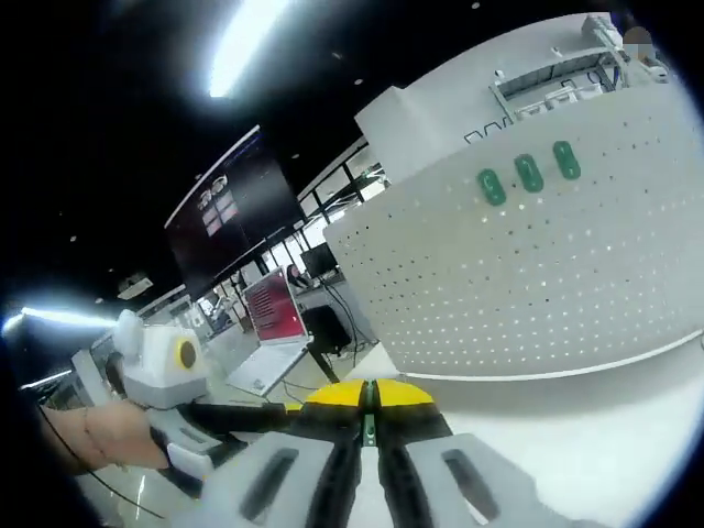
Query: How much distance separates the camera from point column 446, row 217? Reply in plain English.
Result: The range from the camera to point column 446, row 217 is 28.8 centimetres.
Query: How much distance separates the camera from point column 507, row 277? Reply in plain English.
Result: The range from the camera to point column 507, row 277 is 26.7 centimetres.
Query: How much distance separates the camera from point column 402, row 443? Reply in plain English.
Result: The range from the camera to point column 402, row 443 is 5.4 centimetres.
